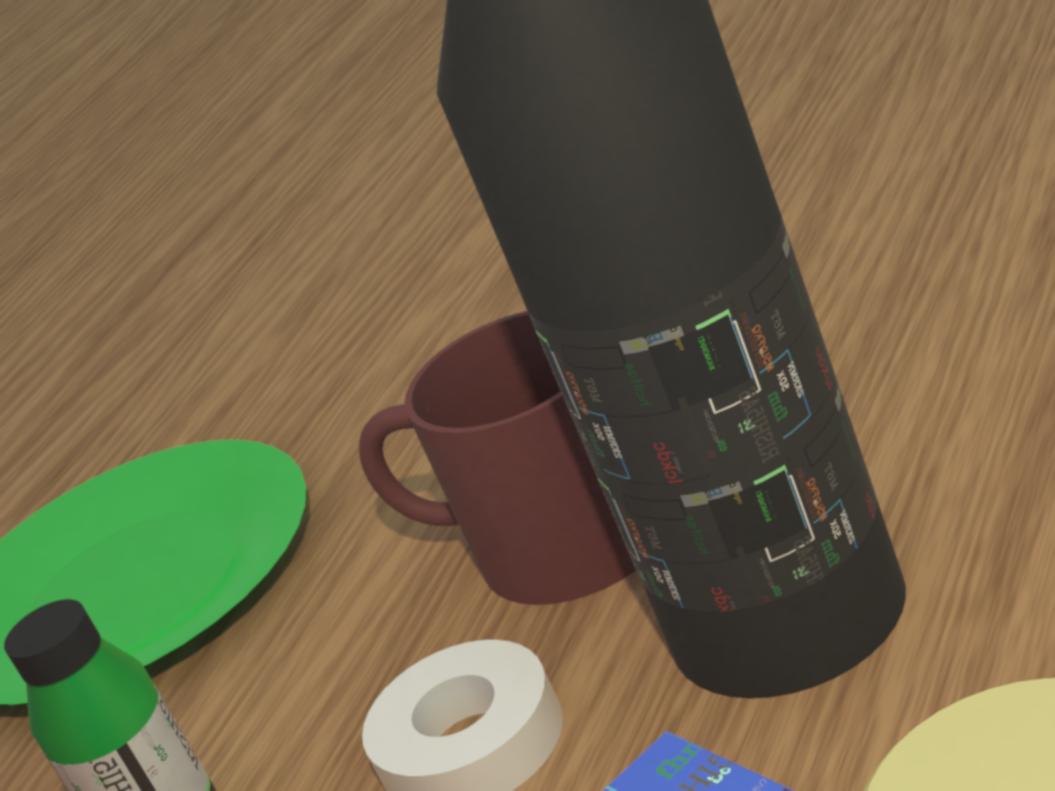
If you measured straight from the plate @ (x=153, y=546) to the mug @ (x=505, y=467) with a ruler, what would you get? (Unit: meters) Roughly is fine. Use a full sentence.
The 3D distance between the plate @ (x=153, y=546) and the mug @ (x=505, y=467) comes to 0.25 m.
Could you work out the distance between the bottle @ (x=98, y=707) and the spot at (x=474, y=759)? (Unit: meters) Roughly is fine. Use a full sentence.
The direct distance between the bottle @ (x=98, y=707) and the spot at (x=474, y=759) works out to 0.13 m.
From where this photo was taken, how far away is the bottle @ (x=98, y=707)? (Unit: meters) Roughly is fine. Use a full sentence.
The bottle @ (x=98, y=707) lies at roughly 0.69 m from the camera.
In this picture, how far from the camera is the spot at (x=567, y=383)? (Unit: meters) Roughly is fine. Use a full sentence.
From the viewpoint of this photo, the spot at (x=567, y=383) is 0.65 m away.
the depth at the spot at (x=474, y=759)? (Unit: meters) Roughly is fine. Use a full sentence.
The spot at (x=474, y=759) sits 0.69 m from the camera.
